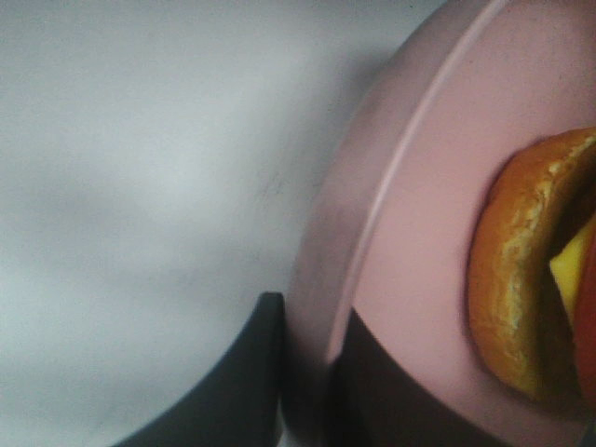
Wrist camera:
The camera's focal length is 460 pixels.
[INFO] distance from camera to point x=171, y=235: 0.200 metres
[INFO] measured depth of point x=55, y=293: 0.183 metres
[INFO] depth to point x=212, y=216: 0.207 metres
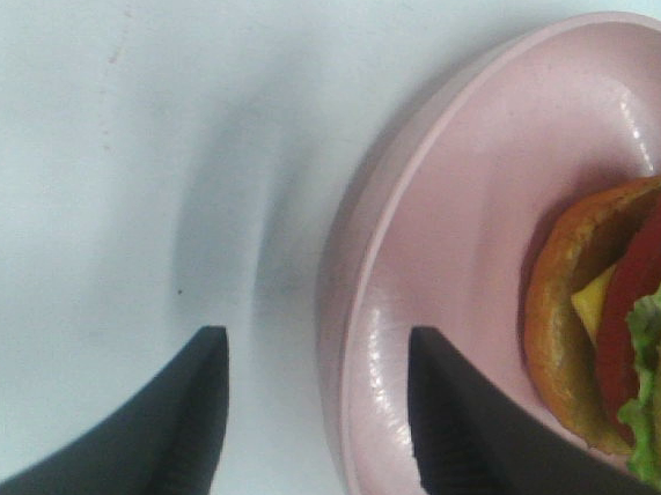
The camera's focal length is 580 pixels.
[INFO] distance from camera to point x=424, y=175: 0.182 metres
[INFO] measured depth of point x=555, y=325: 0.203 metres
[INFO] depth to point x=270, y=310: 0.172 metres
